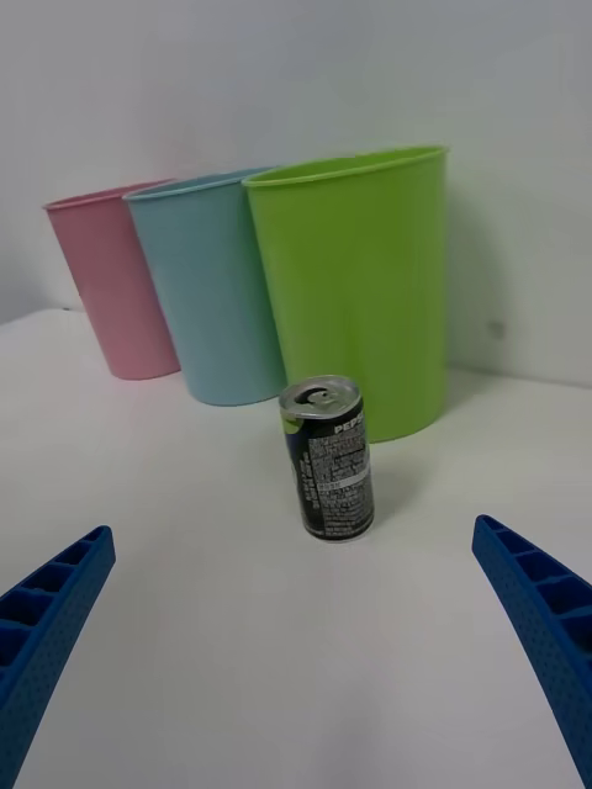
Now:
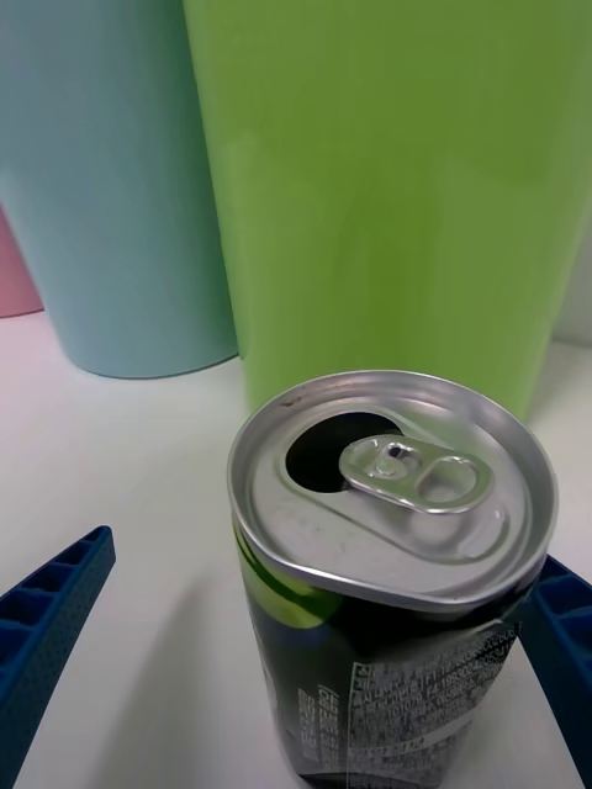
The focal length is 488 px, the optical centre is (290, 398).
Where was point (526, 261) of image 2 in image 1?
[403, 335]
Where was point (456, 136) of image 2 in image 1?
[360, 293]
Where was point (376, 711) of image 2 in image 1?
[320, 463]
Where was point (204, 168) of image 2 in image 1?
[266, 294]
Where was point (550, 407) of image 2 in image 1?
[456, 407]
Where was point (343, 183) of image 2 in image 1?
[320, 310]
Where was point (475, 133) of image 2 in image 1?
[367, 291]
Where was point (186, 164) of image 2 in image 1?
[258, 294]
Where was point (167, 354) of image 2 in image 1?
[248, 390]
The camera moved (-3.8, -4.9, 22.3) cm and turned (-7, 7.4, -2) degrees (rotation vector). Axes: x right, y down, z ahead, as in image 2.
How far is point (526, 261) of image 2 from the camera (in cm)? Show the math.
In image 1: (403, 335)
Lens distortion: small
Without the rotation = (403, 335) rotated by (7, -7.4, 2) degrees = (343, 278)
Shift in x = 343 − 526 = -183 px
Pixels from centre = 343 − 290 = 53 px
Depth = (focal length × move right − pixels from centre × move ahead) ÷ shift = (488 × (-3.8) − 53 × 22.3) ÷ (-183) = (-1854.4 − 1181.9) ÷ (-183) = -3036.3 ÷ (-183) = 16.6 cm
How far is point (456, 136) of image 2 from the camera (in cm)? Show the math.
In image 1: (360, 293)
Lens distortion: small
Without the rotation = (360, 293) rotated by (7, -7.4, 2) degrees = (302, 232)
Shift in x = 302 − 456 = -154 px
Pixels from centre = 302 − 290 = 12 px
Depth = (focal length × move right − pixels from centre × move ahead) ÷ shift = (488 × (-3.8) − 12 × 22.3) ÷ (-154) = (-1854.4 − 267.6) ÷ (-154) = -2122 ÷ (-154) = 13.8 cm
